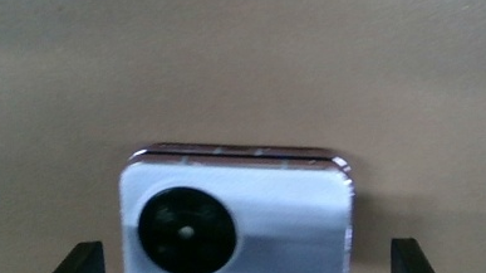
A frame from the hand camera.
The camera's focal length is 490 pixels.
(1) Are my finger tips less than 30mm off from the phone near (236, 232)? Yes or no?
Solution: Yes
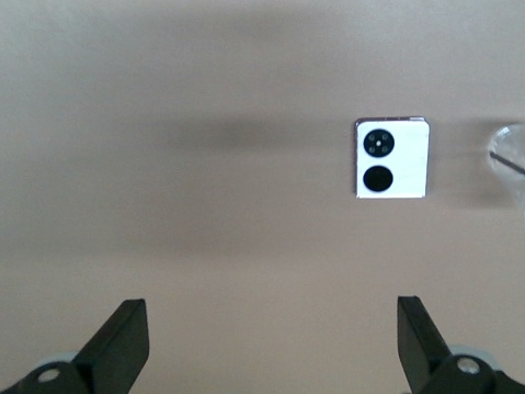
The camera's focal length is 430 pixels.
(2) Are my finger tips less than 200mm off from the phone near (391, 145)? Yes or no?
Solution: No
